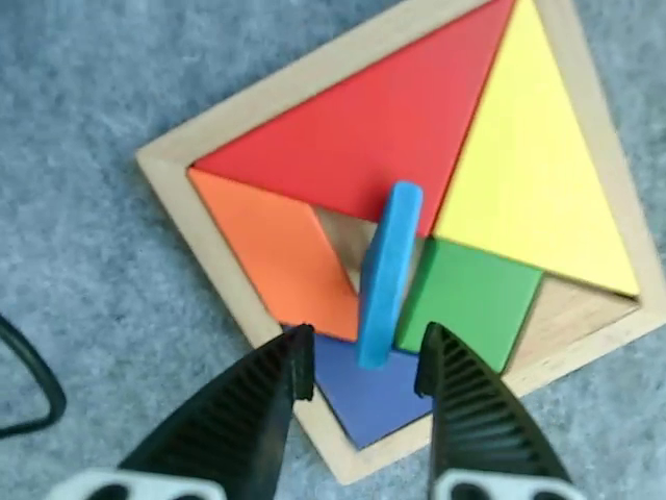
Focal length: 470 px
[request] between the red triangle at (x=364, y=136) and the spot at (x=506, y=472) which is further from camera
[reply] red triangle at (x=364, y=136)
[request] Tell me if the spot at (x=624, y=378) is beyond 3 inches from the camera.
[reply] yep
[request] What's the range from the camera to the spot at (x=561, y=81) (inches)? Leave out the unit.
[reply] 5.1
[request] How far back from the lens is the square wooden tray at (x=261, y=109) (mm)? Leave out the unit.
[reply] 126
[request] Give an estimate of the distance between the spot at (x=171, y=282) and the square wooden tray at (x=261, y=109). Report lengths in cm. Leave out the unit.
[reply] 5.8
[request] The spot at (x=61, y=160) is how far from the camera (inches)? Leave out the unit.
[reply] 5.2
